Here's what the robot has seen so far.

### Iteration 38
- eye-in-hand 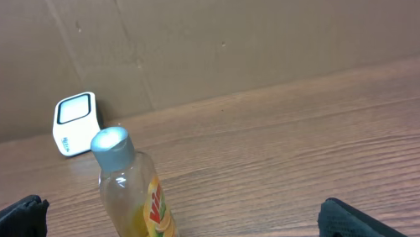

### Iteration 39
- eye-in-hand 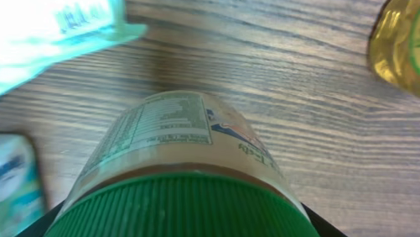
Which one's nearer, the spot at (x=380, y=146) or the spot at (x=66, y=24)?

spot at (x=66, y=24)

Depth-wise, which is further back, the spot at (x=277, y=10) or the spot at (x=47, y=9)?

spot at (x=277, y=10)

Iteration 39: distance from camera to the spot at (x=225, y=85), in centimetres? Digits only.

16.1

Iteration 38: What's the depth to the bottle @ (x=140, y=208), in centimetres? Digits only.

22.1

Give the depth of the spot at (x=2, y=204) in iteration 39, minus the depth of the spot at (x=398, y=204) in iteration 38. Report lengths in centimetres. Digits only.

-16.0

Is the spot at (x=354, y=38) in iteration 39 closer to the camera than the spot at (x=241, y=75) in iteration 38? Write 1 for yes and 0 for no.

1

